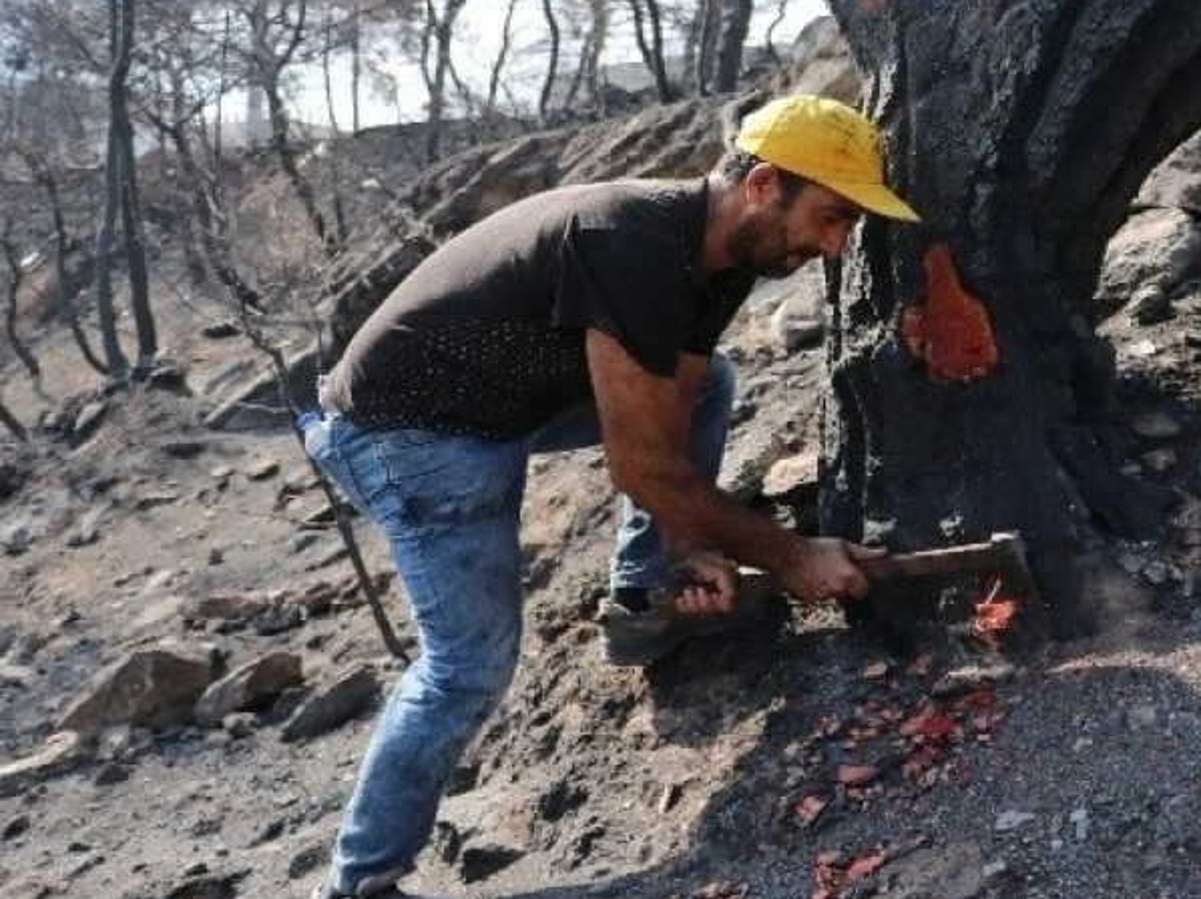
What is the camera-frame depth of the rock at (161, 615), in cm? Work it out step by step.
Opposite edges: (129, 627), (186, 600)
Actual size across the view ≈ 29.5 cm
Size in the image = √((186 - 129)² + (627 - 600)²) = 63 px
Focal length ≈ 1500 px
Distance from the camera = focal length × actual size / size in the image = 1500 × 29.5 / 63 = 702.4 cm
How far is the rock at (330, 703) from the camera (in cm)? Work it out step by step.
Opposite edges: (279, 736), (378, 679)
Actual size across the view ≈ 36.7 cm
Size in the image = √((378 - 279)² + (736 - 679)²) = 114 px
Distance from the camera = focal length × actual size / size in the image = 1500 × 36.7 / 114 = 482.9 cm
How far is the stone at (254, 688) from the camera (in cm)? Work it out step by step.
Opposite edges: (193, 716), (301, 661)
Actual size across the view ≈ 42.1 cm
Size in the image = √((301 - 193)² + (716 - 661)²) = 121 px
Distance from the camera = focal length × actual size / size in the image = 1500 × 42.1 / 121 = 521.9 cm
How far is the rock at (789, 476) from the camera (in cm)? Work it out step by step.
Opposite edges: (762, 485), (818, 461)
Actual size across the view ≈ 15.5 cm
Size in the image = √((818 - 762)² + (485 - 461)²) = 61 px
Distance from the camera = focal length × actual size / size in the image = 1500 × 15.5 / 61 = 381.1 cm
